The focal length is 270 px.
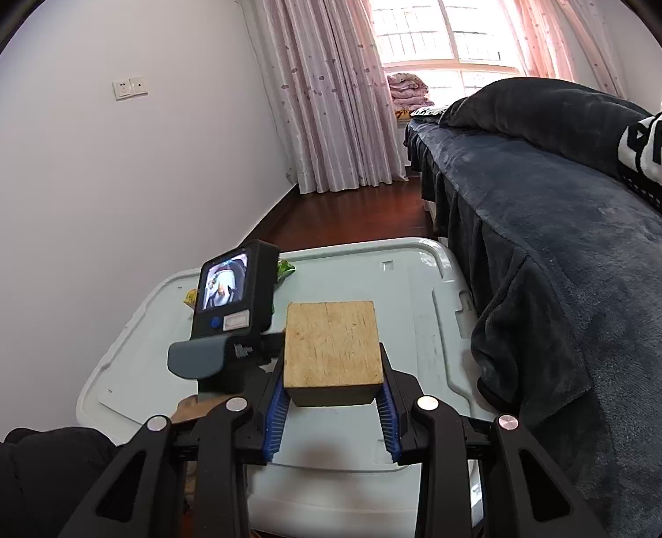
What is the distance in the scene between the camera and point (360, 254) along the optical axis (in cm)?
47.8

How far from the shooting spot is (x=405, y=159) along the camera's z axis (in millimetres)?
1878

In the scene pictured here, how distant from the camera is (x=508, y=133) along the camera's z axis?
1.423 feet

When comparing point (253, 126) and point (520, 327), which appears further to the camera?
point (253, 126)

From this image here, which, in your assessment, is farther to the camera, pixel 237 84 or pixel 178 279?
pixel 237 84

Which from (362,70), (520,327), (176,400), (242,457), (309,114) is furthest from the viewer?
(309,114)

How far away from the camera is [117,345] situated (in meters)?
0.416

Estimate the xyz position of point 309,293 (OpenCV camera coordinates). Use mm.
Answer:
(-33, 38, 423)

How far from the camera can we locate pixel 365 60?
143.6 cm

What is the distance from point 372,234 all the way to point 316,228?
364mm

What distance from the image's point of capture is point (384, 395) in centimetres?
8.2

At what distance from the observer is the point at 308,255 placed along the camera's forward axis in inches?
20.01

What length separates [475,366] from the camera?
0.234 meters

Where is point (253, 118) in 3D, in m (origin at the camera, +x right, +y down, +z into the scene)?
(-0.498, -0.985, 1.528)

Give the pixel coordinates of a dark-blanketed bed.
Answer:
(573, 228)

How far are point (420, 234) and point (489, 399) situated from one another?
3.678ft

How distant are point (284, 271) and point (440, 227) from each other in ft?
1.049

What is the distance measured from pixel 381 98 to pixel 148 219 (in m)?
1.615
